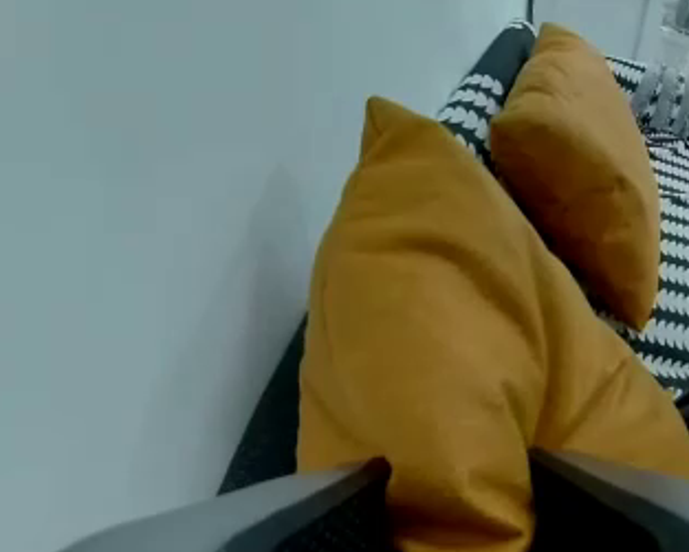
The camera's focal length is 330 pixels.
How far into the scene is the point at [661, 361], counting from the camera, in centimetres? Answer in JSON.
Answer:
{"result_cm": 33.8}
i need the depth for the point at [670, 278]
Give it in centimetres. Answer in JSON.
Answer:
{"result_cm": 38.4}
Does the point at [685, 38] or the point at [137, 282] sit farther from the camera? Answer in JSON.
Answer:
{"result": "point at [685, 38]"}
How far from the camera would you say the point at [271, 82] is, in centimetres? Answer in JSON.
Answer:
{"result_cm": 17.4}
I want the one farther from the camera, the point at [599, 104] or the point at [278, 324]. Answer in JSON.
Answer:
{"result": "point at [599, 104]"}
